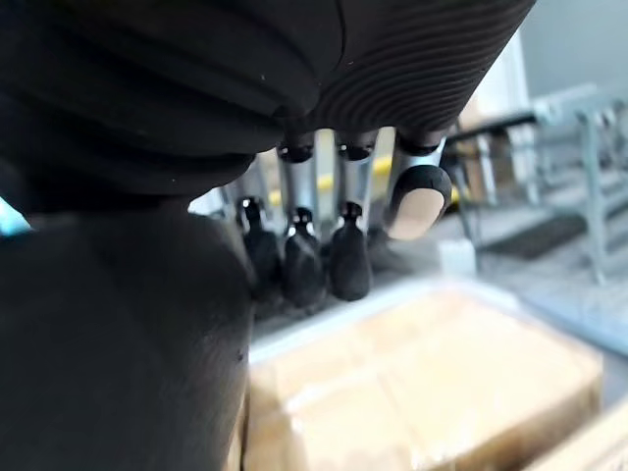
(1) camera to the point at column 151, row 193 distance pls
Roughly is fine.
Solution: around 6cm
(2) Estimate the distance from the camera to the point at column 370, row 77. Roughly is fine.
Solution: around 7cm
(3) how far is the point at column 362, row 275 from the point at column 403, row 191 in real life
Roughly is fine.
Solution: around 4cm
